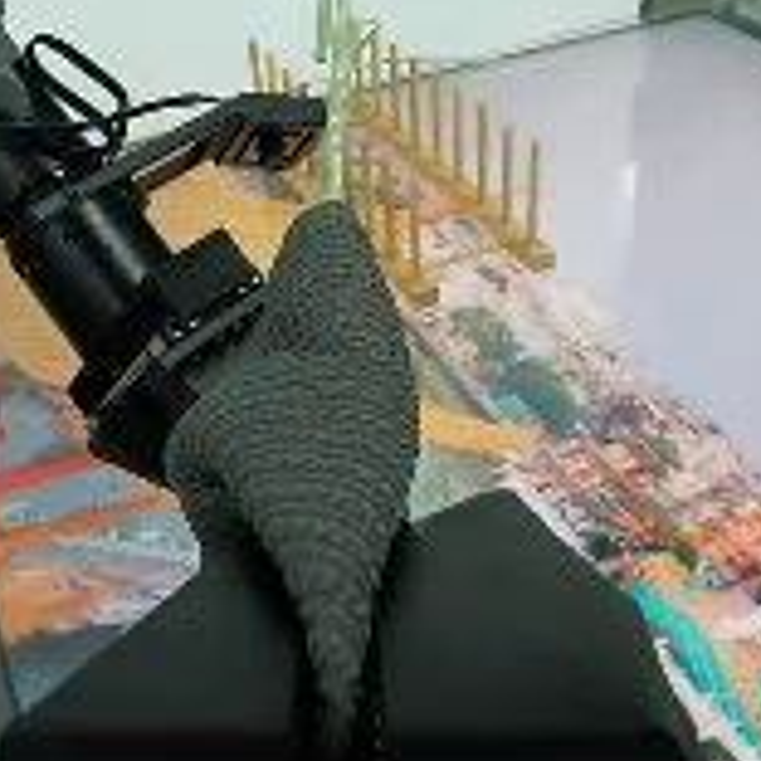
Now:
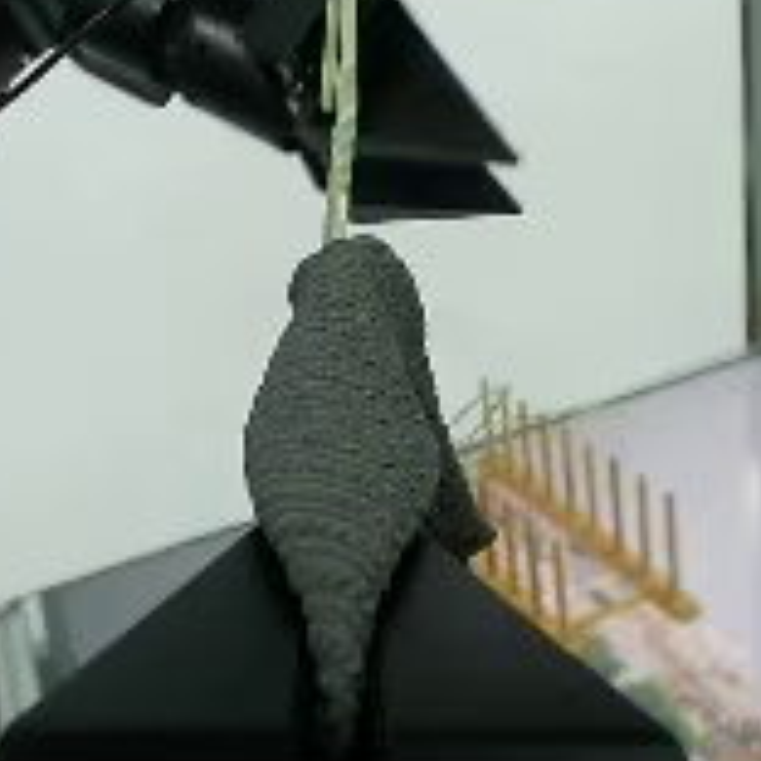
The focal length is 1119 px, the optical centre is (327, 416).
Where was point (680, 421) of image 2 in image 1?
[560, 83]
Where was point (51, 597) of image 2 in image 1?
out of view
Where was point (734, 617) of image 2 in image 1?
[584, 269]
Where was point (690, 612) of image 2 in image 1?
[544, 261]
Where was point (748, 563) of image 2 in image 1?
[606, 221]
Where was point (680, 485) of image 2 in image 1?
[551, 144]
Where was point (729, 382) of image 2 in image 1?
[615, 49]
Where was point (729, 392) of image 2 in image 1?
[614, 58]
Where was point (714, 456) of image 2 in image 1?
[589, 118]
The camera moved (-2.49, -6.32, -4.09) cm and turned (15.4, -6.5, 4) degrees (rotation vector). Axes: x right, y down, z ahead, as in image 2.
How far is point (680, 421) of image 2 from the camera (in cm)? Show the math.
In image 1: (560, 83)
Lens distortion: small
Corrected for the turn = (560, 83) rotated by (-15.4, 6.5, -4) degrees = (670, 369)
Shift in y = 369 - 421 = -52 px
Pixels from centre = 369 - 416 = -47 px
Depth = (focal length * move down - pixels from centre * move ahead) / shift = (1119 * (-6.32) - (-47) * (-4.09)) / (-52) = (-7072.08 - 192.23) / (-52) = -7264.31 / (-52) = 139.7 cm
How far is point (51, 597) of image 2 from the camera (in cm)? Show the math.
In image 1: out of view, so can't triangulate
Estimated depth ~ 121.6 cm
